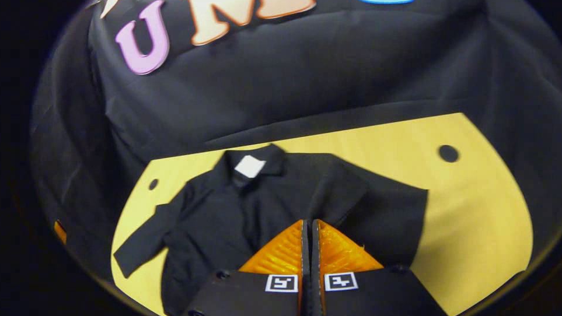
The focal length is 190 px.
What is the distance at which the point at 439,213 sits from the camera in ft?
0.72

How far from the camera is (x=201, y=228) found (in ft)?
1.11

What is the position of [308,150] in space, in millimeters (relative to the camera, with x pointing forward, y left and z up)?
(441, -63, 21)

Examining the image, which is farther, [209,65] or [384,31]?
[209,65]

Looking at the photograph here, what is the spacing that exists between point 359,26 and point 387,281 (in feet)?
1.85

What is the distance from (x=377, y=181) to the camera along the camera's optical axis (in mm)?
313

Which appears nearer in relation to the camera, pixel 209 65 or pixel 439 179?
pixel 439 179

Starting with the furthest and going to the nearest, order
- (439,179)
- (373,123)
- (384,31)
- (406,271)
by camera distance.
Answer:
(373,123), (384,31), (439,179), (406,271)

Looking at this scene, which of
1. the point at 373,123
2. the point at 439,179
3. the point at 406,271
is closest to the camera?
the point at 406,271

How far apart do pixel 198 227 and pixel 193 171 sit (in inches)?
8.98

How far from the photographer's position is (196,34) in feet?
1.34

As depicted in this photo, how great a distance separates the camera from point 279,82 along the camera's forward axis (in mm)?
516

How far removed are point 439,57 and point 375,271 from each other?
2.229 feet

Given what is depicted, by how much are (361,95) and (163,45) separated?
0.67 metres

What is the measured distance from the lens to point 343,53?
1.409ft

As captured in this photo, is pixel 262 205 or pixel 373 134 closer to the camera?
pixel 262 205

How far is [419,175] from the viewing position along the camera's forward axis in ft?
0.95

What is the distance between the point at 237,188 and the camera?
400mm

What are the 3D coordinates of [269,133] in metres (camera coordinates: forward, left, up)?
(0.660, 0.041, 0.095)

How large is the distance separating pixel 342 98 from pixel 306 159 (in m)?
0.28

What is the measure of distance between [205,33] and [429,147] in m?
0.67

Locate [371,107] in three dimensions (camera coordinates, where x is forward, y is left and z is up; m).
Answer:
(0.552, -0.288, 0.187)

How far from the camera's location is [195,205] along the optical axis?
395 mm
